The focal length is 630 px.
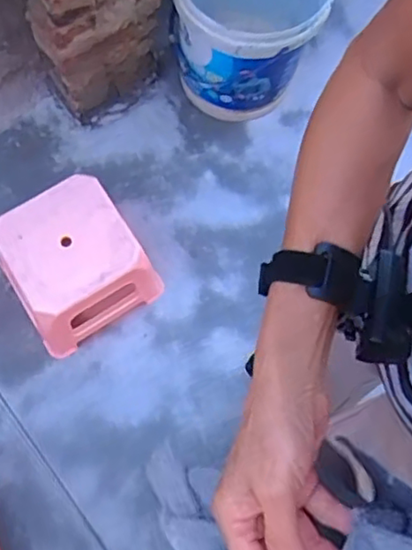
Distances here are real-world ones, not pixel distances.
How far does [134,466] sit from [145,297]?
12.33 inches

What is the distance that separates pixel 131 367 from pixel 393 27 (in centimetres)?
99.4

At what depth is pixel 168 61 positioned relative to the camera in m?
1.427

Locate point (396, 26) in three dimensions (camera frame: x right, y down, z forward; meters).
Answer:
(0.110, -0.143, 0.353)

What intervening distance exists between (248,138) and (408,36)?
42.79 inches

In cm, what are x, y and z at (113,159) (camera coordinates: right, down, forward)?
(-20.4, -25.5, 136.0)

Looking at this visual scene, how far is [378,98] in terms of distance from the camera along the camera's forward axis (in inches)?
15.03

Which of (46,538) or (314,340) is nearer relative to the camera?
(314,340)

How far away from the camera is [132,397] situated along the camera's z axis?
4.075 feet

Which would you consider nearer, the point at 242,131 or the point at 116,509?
the point at 116,509

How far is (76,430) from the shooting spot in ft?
3.990

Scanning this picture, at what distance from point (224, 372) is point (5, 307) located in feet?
1.513

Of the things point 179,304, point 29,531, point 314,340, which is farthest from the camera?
point 179,304

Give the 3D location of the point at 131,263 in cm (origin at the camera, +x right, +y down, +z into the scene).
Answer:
(-13.3, -2.1, 110.7)

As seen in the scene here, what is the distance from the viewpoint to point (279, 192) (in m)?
1.390

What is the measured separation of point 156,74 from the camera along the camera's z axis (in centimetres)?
142.1

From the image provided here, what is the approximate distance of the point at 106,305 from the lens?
1.185 metres

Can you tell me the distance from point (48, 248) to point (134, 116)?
43.8cm

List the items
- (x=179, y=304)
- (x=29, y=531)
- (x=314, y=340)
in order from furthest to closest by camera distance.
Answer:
(x=179, y=304), (x=29, y=531), (x=314, y=340)

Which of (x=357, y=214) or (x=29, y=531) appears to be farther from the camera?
(x=29, y=531)

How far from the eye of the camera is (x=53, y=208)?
3.668 ft

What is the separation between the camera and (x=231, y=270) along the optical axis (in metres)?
1.331

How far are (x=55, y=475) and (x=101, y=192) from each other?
1.750ft
